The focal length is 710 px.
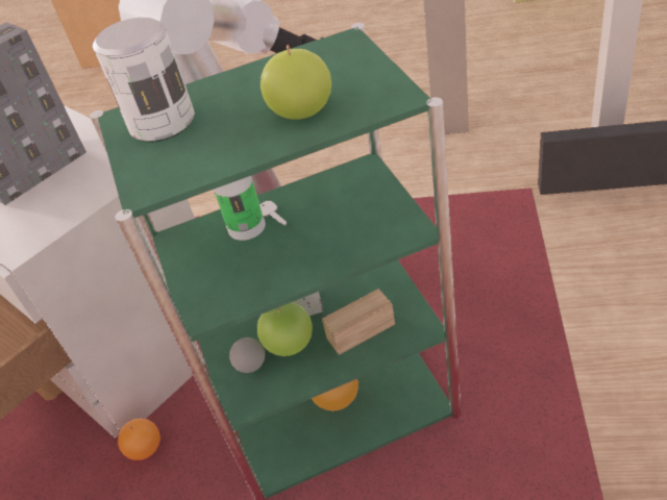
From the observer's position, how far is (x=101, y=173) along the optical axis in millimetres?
1051

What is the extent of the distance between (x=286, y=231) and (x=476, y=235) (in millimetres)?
608

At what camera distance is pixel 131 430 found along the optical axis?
1.14m

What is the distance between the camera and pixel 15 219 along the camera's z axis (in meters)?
1.00

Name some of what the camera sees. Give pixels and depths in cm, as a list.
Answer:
- key (270, 210): 94.7 cm
- block (359, 321): 98.2 cm
- ball (247, 354): 97.4 cm
- can (145, 78): 70.7 cm

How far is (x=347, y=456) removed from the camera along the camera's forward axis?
3.615 ft

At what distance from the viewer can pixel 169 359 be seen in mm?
1212

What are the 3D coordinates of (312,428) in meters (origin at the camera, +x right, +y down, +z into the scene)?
(-0.035, 0.289, 1.148)

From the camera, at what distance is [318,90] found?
2.333 ft

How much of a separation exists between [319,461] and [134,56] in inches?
26.95

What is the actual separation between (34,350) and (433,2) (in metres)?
1.98

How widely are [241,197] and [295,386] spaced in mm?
280

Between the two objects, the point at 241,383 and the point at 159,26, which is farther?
the point at 241,383

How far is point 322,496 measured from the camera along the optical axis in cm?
107.0

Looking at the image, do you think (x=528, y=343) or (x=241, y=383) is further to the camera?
(x=528, y=343)

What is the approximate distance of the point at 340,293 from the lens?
42.85 inches

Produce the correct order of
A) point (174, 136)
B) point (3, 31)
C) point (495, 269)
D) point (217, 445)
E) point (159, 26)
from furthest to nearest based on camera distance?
1. point (495, 269)
2. point (217, 445)
3. point (3, 31)
4. point (174, 136)
5. point (159, 26)

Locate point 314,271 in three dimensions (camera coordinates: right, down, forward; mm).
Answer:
(-23, 26, 858)
